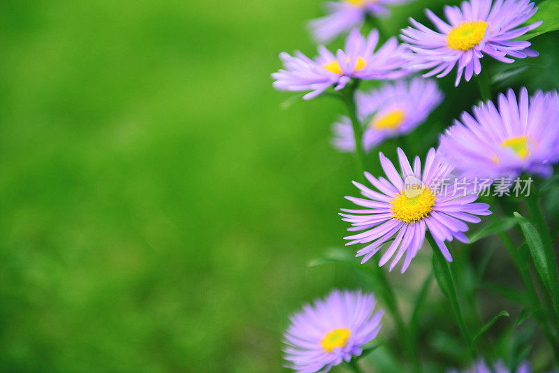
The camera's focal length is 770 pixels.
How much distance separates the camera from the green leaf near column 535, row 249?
8.6 inches
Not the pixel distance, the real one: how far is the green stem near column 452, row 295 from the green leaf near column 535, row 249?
1.1 inches
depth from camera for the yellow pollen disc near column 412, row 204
8.7 inches
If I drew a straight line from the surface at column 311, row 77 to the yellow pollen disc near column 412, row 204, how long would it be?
2.0 inches
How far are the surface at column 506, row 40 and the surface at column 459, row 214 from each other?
2.1 inches
